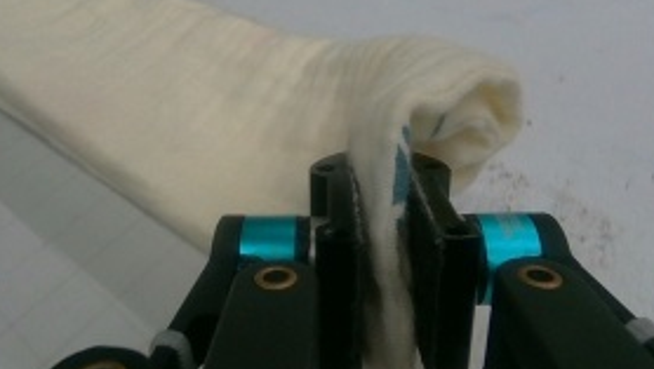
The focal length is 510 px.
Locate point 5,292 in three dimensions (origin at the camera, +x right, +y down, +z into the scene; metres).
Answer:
(-0.104, 0.035, 0.164)

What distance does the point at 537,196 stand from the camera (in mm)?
173

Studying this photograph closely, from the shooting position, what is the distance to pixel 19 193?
193 millimetres

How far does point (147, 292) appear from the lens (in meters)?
0.160

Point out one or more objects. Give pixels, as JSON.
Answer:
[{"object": "cloth", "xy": [179, 95]}]

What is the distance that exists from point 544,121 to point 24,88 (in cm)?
19.0

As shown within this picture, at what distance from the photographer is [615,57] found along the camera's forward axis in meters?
0.219

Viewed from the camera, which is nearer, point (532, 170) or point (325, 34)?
point (532, 170)

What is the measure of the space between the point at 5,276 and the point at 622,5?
28.5cm

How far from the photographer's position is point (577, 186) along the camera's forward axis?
0.175 m

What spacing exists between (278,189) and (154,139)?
4.7cm

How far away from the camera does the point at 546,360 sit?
57 mm

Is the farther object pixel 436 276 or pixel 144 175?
pixel 144 175

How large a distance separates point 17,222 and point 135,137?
57 millimetres

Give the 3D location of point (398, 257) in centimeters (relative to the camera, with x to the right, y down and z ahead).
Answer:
(1.3, 1.3, 9.1)

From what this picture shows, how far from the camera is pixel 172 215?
0.549ft

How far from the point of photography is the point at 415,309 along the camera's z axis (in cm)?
8.8

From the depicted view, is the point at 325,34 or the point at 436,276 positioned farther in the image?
the point at 325,34
